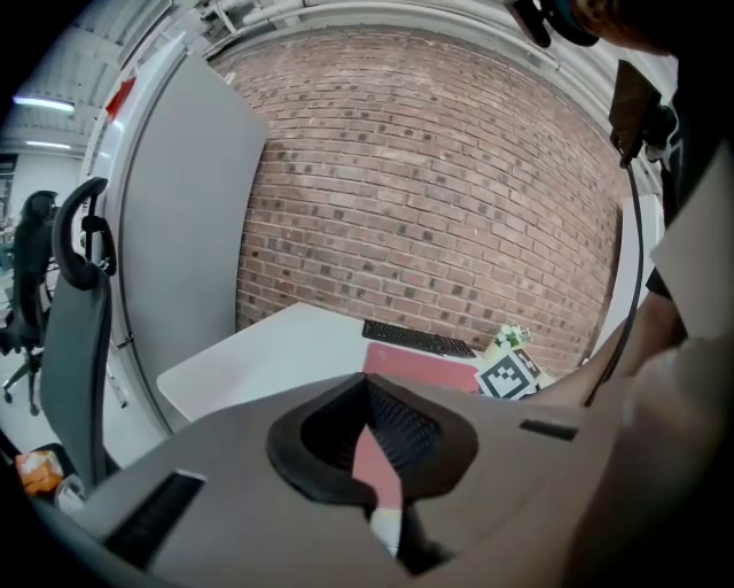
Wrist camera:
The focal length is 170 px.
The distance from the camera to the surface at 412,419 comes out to 6.4 cm.
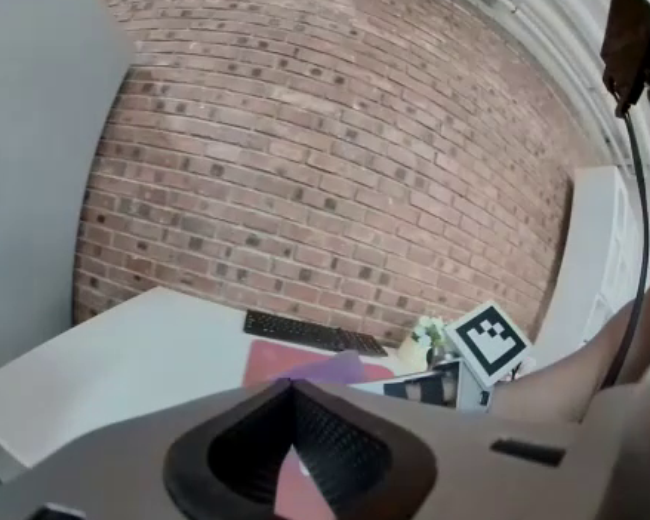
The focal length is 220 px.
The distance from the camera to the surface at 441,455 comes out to 4.5 cm.
